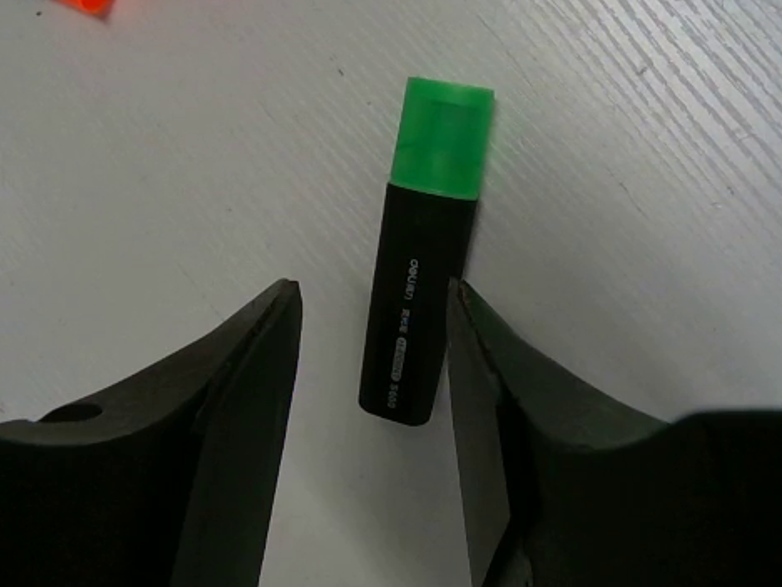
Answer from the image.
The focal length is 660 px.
- How long is the green marker at its longest point?
- 4.1 in or so.
- Let's figure out how wide the green marker is.
- roughly 1.0 in
- How far does the camera sit from the green marker?
- Close to 7.4 in.
